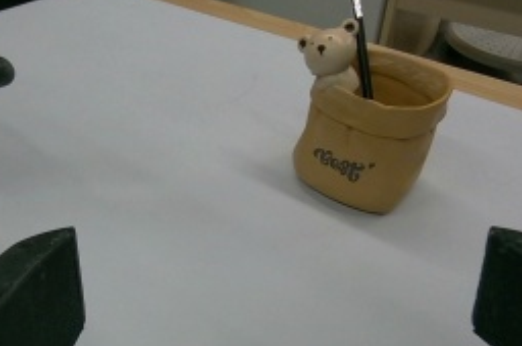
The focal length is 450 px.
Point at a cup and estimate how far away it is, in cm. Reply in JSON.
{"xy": [370, 135], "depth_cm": 24.4}
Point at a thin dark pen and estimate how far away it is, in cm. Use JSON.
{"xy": [363, 68], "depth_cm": 27.3}
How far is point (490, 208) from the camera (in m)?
0.286
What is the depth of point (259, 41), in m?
0.478
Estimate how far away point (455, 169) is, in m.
0.315
